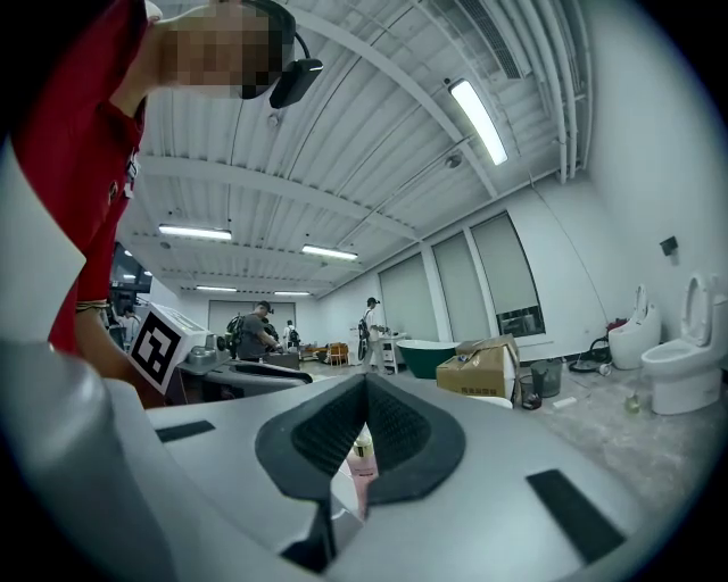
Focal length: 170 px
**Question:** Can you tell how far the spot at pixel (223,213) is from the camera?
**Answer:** 2189 millimeters.

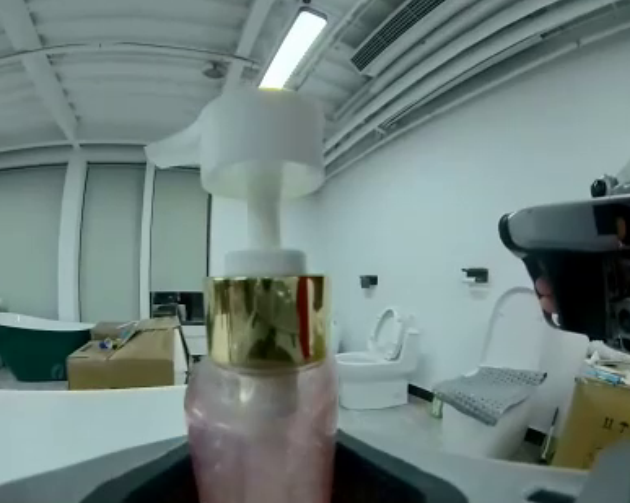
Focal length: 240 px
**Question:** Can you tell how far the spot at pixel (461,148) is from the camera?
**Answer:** 2063 millimeters.

